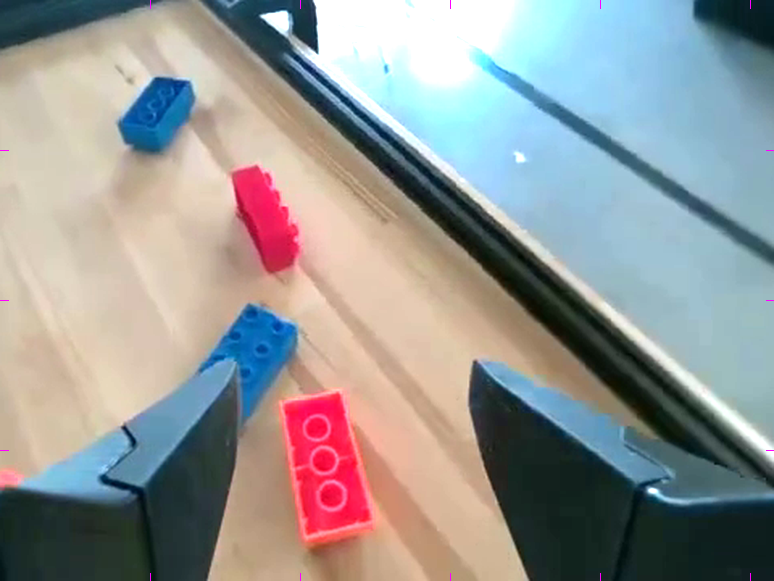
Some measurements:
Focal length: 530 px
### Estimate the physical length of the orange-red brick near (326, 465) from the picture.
Approximately 7 cm

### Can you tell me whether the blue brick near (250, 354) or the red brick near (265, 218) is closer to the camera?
The blue brick

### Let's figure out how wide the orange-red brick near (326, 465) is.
Approximately 3 cm

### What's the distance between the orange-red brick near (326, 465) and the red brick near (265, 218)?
Approximately 15 cm

